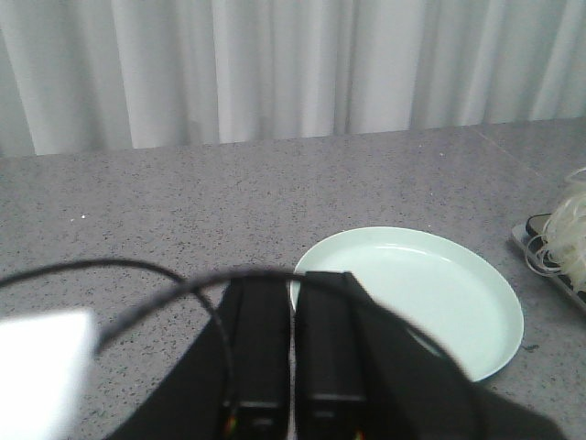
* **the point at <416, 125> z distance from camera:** 74.1 centimeters
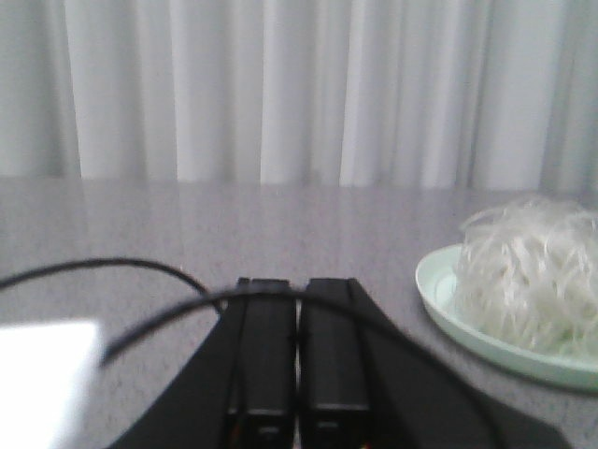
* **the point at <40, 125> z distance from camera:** 72.7 centimeters
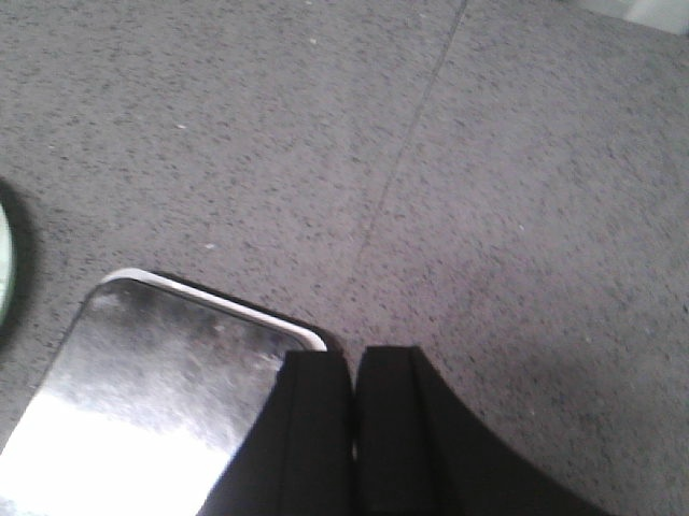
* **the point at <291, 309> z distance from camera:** 33.4 centimeters
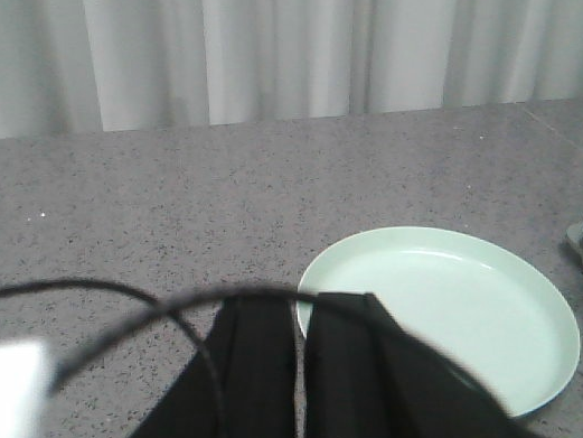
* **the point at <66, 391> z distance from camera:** 34.3 centimeters
